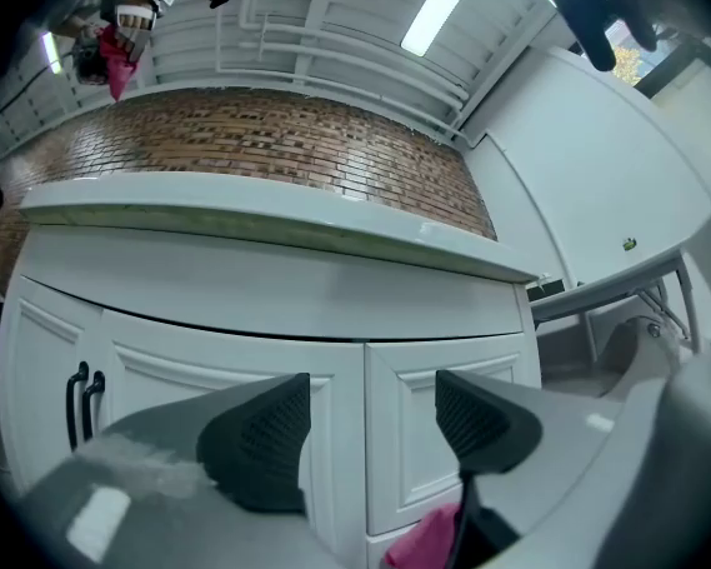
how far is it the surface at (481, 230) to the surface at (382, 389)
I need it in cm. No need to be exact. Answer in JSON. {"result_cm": 136}
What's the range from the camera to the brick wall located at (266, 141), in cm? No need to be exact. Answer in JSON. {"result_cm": 83}
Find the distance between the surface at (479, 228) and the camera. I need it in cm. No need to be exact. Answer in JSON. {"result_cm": 112}
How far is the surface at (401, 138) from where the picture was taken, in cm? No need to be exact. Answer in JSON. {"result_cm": 121}
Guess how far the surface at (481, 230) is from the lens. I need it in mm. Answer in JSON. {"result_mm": 1117}
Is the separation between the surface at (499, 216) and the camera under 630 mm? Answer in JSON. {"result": false}
